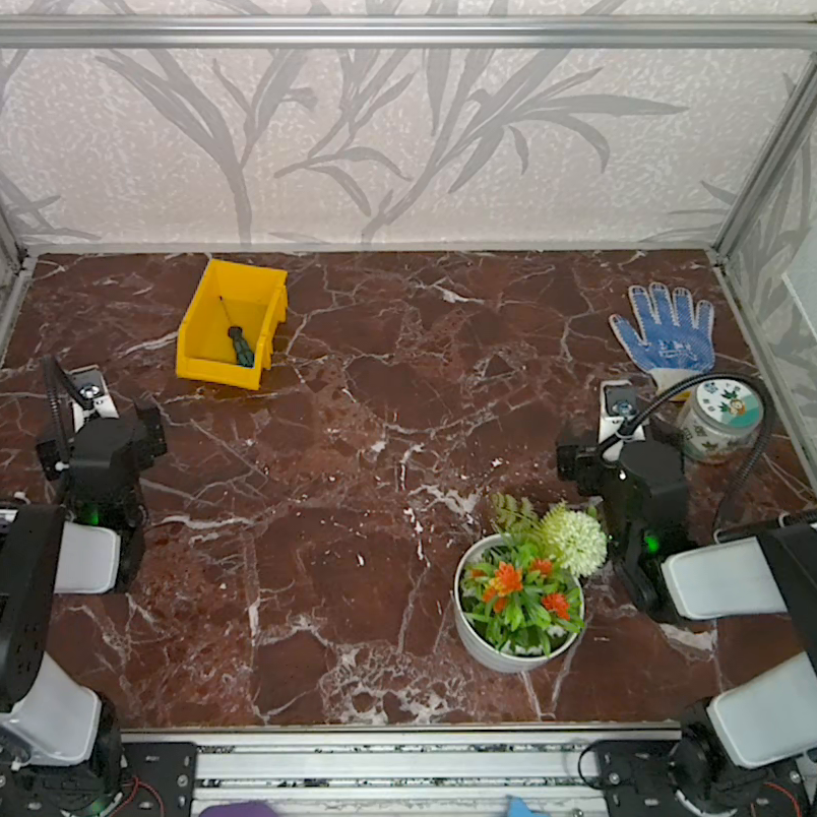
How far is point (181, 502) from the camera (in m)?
0.956
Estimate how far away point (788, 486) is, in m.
0.971
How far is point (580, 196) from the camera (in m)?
1.216
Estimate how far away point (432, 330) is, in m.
1.136
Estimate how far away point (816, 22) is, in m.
0.957
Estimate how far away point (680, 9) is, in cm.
96.9
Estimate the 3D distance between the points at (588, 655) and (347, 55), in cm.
80.2
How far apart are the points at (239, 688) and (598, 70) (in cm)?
90.9
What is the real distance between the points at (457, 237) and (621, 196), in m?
0.270
